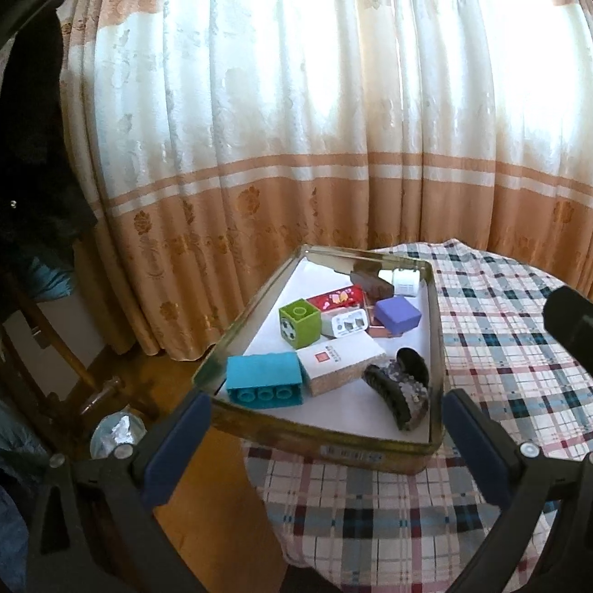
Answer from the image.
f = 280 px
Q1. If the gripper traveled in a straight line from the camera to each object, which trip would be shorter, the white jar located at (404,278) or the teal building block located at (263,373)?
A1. the teal building block

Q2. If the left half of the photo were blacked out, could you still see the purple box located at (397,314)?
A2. yes

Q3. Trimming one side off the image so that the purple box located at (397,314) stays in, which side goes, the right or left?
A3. left

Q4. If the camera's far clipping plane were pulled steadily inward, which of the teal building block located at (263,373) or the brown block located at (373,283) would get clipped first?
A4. the brown block

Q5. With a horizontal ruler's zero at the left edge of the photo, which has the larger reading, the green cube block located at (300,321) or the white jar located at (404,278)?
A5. the white jar

